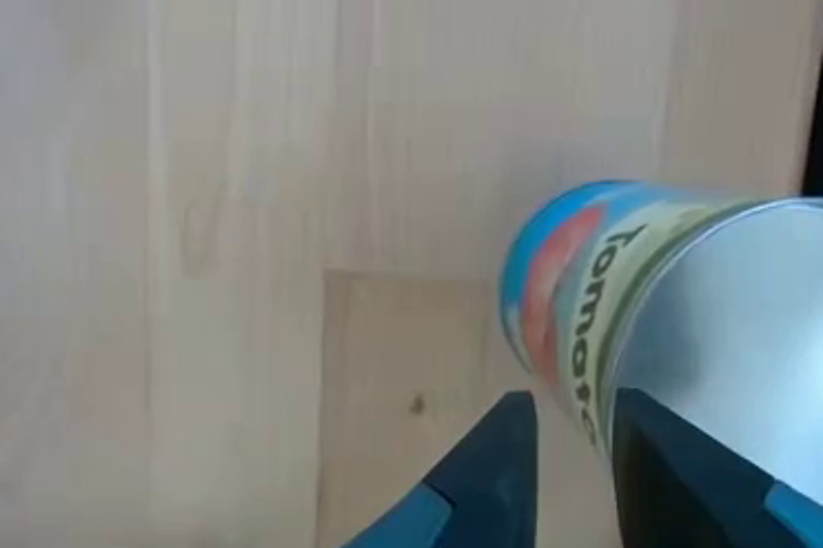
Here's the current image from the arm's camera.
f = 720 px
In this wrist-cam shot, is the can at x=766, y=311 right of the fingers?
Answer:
yes
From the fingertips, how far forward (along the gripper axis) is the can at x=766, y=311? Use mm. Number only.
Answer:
14
